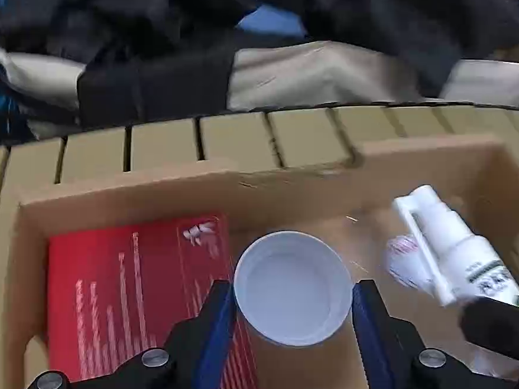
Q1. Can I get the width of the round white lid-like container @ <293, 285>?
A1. ~1.6 inches

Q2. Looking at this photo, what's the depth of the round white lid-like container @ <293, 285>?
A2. ~4.5 inches

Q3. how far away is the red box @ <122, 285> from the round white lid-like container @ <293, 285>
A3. ~4.0 inches

